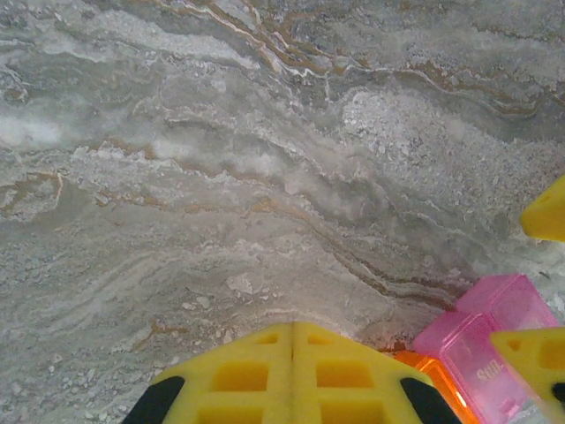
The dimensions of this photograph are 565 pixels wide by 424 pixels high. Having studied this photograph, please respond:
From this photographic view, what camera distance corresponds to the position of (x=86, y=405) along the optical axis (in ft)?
0.388

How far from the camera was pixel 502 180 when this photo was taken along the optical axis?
18.5 centimetres

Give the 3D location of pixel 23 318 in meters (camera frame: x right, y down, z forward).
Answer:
(-0.091, 0.037, 0.118)

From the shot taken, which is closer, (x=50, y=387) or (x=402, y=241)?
(x=50, y=387)

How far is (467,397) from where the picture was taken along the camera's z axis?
130mm

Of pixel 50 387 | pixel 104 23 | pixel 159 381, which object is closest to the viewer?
pixel 159 381

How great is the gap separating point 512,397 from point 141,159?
0.175 metres

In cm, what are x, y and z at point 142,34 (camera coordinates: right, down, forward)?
(-6.2, -7.7, 14.8)

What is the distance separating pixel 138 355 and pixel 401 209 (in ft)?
0.418

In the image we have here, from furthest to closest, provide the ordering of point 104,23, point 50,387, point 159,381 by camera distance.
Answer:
point 104,23
point 50,387
point 159,381

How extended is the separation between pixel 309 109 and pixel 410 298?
98 millimetres

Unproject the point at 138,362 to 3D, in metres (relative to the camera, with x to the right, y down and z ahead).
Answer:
(-0.054, 0.054, 0.125)

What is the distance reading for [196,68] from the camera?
0.497 ft

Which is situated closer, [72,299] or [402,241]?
[72,299]

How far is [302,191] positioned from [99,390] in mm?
108

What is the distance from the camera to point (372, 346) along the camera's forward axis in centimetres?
14.9

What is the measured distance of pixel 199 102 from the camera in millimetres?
149

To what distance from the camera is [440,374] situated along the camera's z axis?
0.130 m

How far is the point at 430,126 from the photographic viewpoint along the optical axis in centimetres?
17.9

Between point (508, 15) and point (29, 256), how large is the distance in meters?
0.279

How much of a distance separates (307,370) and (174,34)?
149mm

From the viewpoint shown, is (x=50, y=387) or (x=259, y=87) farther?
(x=259, y=87)

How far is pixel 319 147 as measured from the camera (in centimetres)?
16.0
